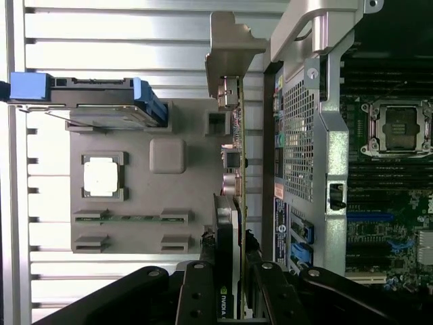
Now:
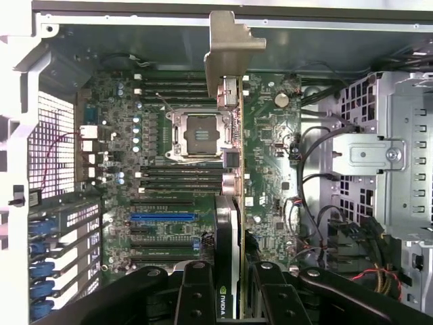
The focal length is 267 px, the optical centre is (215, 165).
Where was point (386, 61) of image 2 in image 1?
out of view
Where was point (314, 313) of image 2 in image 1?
on the gripper
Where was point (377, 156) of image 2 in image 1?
out of view
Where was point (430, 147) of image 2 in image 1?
out of view
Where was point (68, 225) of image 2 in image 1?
hidden
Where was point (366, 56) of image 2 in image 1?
out of view
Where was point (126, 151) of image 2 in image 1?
hidden
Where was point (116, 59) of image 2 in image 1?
hidden
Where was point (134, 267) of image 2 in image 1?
hidden
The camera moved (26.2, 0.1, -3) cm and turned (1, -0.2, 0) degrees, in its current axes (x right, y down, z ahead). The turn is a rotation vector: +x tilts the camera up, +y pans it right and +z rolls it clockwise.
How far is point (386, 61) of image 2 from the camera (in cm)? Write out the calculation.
Same point in image 1: out of view, so can't triangulate
Estimated depth ~ 31.9 cm
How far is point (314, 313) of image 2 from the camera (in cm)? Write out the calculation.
Same point in image 1: it moves with the camera, so can't triangulate
Estimated depth ~ 9.7 cm
